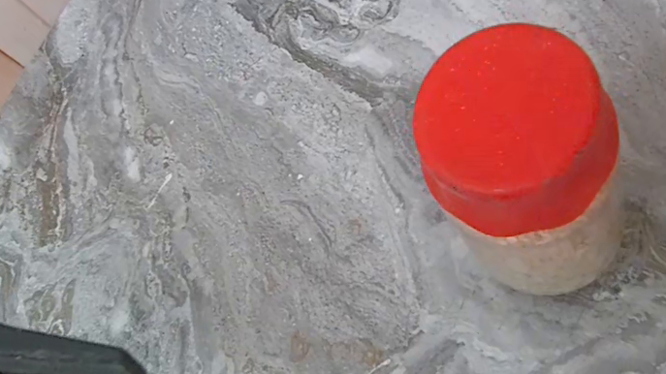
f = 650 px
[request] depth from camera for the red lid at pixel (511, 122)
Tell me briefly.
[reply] Depth: 225 millimetres.
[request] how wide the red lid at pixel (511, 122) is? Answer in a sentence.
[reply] My estimate is 66 millimetres.
